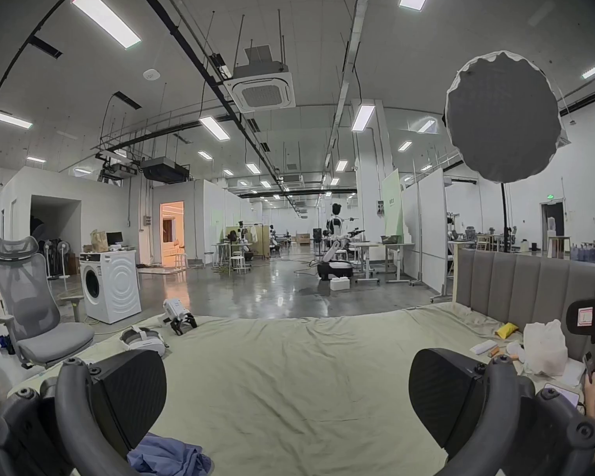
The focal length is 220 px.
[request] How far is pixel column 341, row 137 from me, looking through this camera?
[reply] 695.0 cm
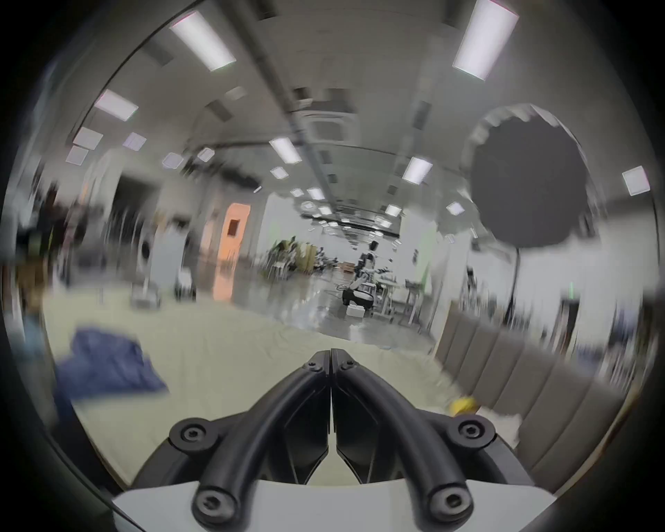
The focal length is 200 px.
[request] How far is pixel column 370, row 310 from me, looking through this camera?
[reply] 406.6 cm
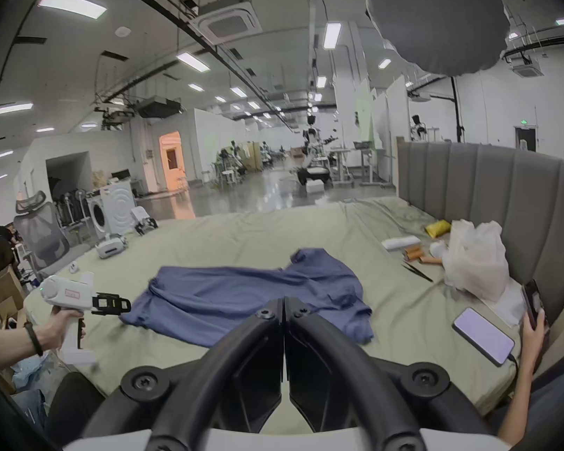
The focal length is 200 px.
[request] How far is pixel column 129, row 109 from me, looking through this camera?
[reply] 511.3 cm
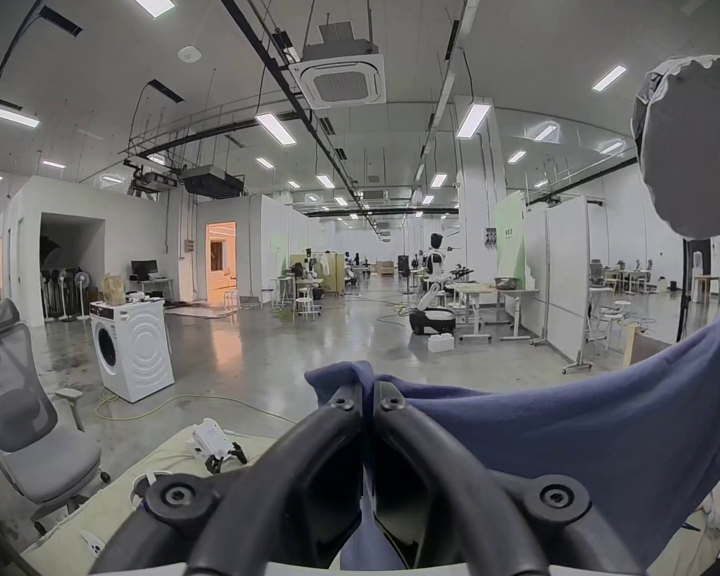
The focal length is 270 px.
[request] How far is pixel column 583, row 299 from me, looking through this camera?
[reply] 209.1 cm
